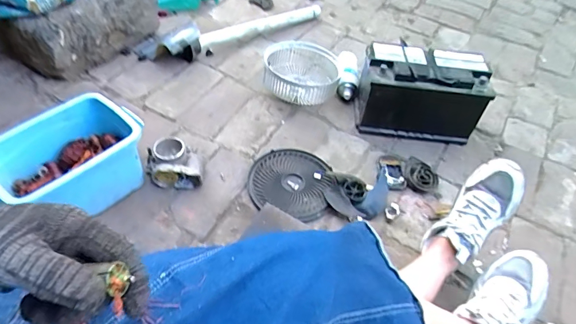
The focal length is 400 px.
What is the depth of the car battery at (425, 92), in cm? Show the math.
Edge pixels: (357, 93), (495, 93)
Actual span ≈ 34.8 cm
Apparent span = 495 - 357 = 138 px
Distance from the camera = focal length · actual span / apparent span = 400 · 34.8 / 138 = 100.9 cm
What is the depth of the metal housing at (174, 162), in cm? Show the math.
Edge pixels: (146, 164), (203, 164)
Actual span ≈ 12.9 cm
Apparent span = 203 - 146 = 57 px
Distance from the camera = focal length · actual span / apparent span = 400 · 12.9 / 57 = 90.5 cm
